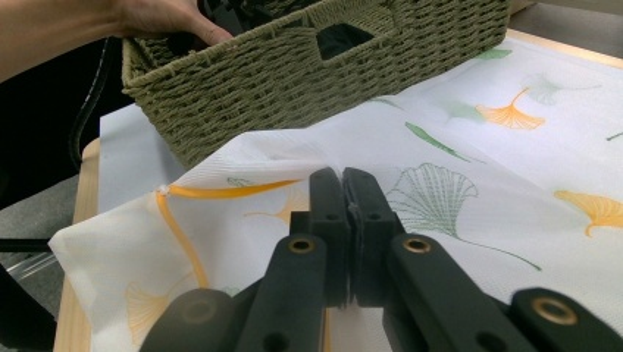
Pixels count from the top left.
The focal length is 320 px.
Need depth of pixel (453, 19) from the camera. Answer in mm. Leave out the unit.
313
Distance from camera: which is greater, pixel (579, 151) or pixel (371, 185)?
pixel (579, 151)
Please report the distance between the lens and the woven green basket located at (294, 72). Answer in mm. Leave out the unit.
277
